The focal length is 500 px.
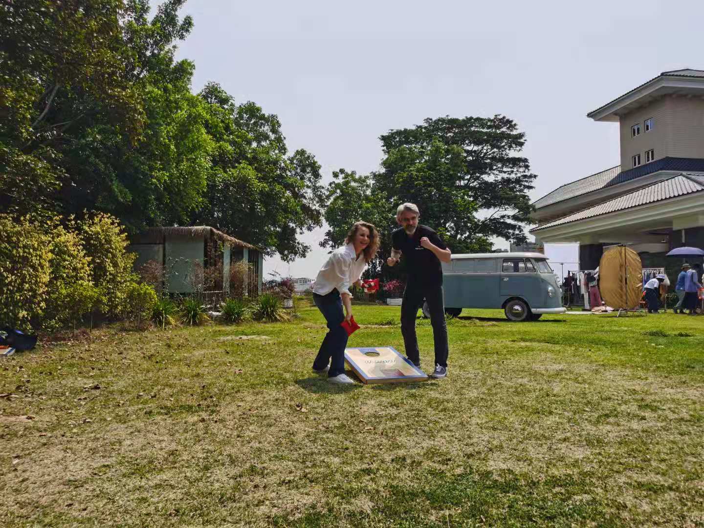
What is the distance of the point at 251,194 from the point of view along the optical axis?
22.6 m

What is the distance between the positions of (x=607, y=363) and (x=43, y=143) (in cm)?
1331

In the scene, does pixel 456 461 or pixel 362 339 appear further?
pixel 362 339

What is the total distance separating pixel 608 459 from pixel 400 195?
29.4m

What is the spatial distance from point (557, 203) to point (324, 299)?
34683 millimetres

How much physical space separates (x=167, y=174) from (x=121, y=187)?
2.03 m

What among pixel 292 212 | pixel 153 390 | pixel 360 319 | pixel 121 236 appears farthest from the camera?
pixel 292 212

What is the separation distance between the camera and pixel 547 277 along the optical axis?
559 inches

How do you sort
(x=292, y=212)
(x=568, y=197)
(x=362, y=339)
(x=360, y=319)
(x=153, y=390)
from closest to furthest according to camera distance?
(x=153, y=390), (x=362, y=339), (x=360, y=319), (x=292, y=212), (x=568, y=197)

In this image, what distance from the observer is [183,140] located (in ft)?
54.1

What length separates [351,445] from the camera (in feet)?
10.1

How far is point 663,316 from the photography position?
1573cm

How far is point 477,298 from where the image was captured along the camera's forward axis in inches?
586

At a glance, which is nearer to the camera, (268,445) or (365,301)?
(268,445)

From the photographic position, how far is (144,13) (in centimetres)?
1675

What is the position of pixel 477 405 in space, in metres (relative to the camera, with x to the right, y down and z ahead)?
(1.01, 1.14, 4.00)

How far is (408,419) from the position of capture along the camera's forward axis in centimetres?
362

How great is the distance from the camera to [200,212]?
22.0m

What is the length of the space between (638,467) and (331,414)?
203cm

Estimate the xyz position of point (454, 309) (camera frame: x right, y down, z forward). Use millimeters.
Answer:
(3245, 1433, 15703)

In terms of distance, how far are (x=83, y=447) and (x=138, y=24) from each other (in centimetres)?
1689

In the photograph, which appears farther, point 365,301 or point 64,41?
point 365,301

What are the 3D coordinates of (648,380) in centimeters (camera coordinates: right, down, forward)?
(292, 115, 489)
